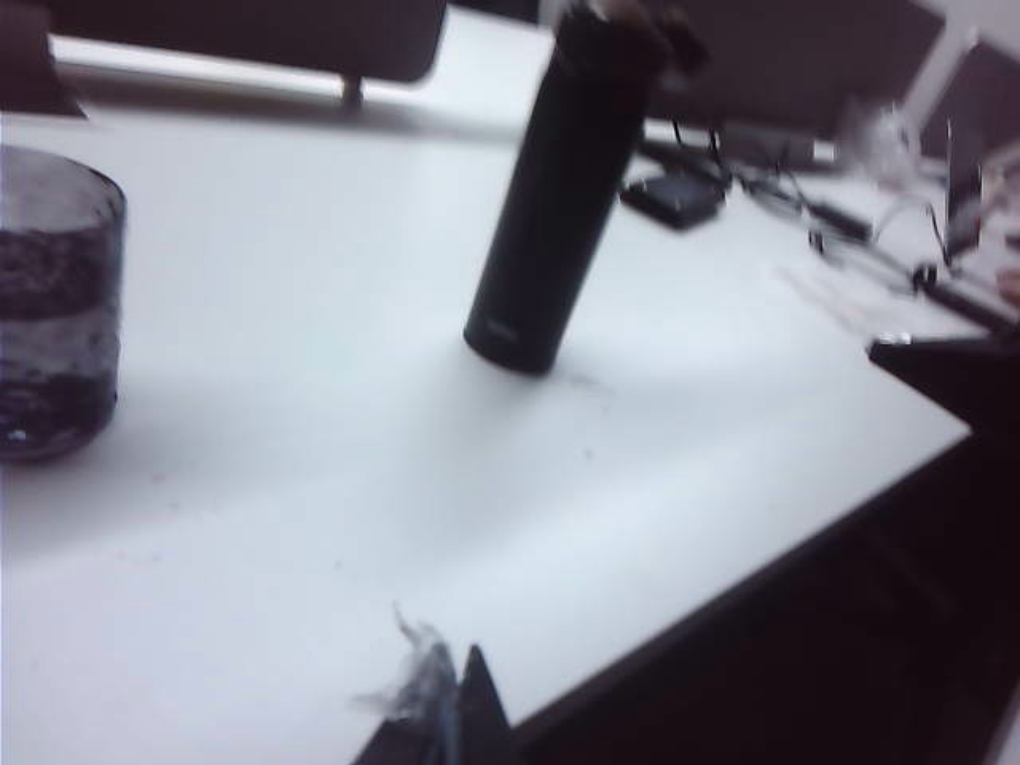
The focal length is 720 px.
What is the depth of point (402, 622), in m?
0.282
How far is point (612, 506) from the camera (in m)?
0.383
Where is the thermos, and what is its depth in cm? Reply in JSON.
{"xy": [563, 192], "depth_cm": 40.9}
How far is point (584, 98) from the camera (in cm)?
39.5
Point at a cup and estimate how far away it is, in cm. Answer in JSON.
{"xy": [56, 305], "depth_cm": 25.8}
